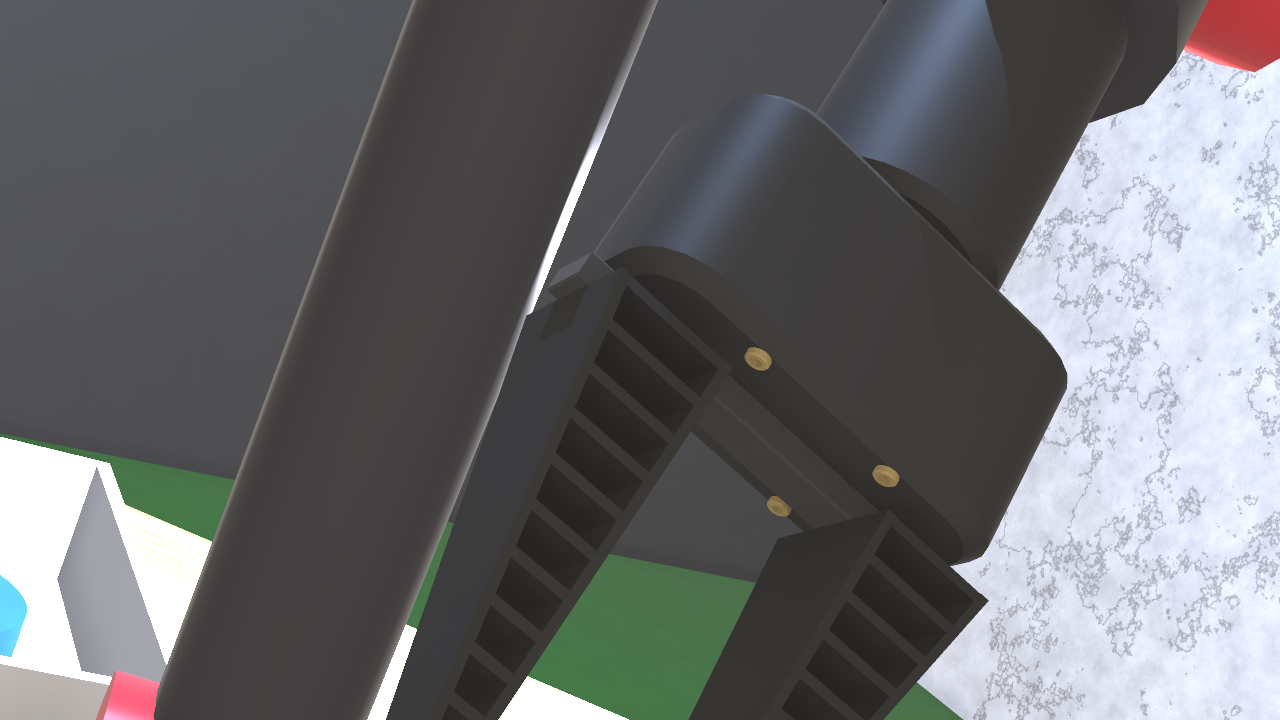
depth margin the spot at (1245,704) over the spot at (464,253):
2.9 m
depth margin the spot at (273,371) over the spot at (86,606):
2.6 m
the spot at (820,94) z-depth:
4.1 m
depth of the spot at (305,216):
3.6 m
